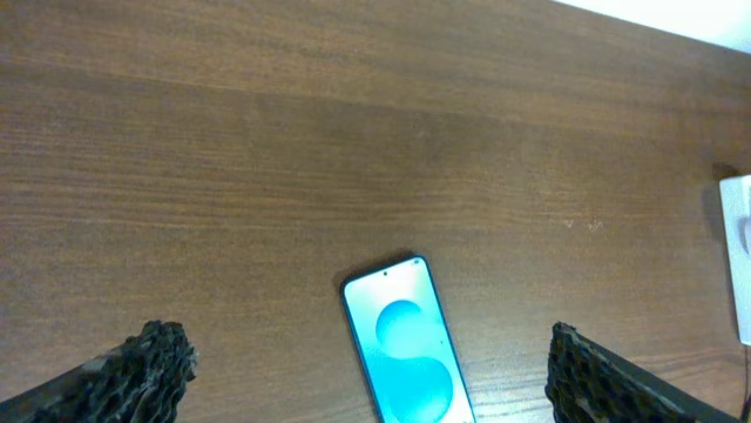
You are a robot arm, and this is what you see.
[INFO] side shift to align with the phone at x=390, y=297: 1 cm to the right
[INFO] the phone at x=390, y=297 depth from viewpoint: 30 cm
